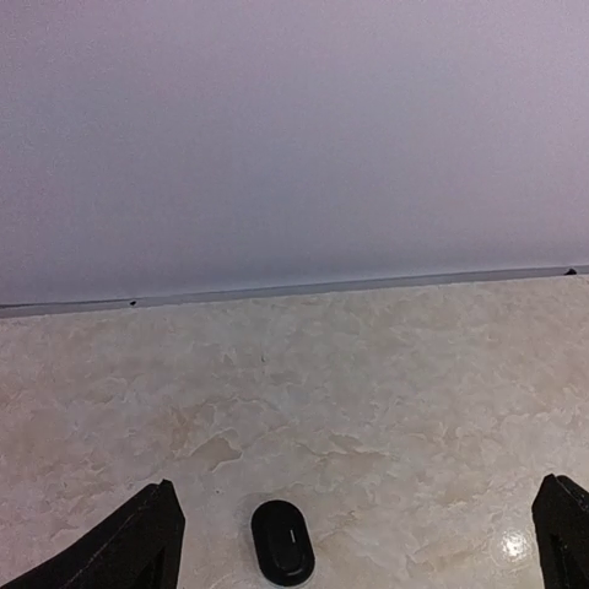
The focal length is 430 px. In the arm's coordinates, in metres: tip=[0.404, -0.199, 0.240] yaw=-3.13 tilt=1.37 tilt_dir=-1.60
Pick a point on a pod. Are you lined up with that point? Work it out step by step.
Pod: at (281, 541)
Where the gripper would land if it went straight down: below the image
Offset right in the image ≈ -0.020 m
Offset up in the image ≈ 0.062 m
Image right, in the arm's axes = (cos(yaw), sin(yaw)) = (cos(-3.13), sin(-3.13)) = (-1.000, -0.012)
Image up, in the arm's axes = (-sin(yaw), cos(yaw)) = (0.012, -1.000)
Move = offset right × image right + offset up × image up = -0.020 × (-1.000, -0.012) + 0.062 × (0.012, -1.000) = (0.021, -0.062) m
Target = tip + move = (0.404, -0.199) + (0.021, -0.062) = (0.425, -0.261) m
Distance to move = √(0.021² + (-0.062)²) = 0.065 m
Lined up (within 0.02 m)? 0.065 ≥ 0.02, so no
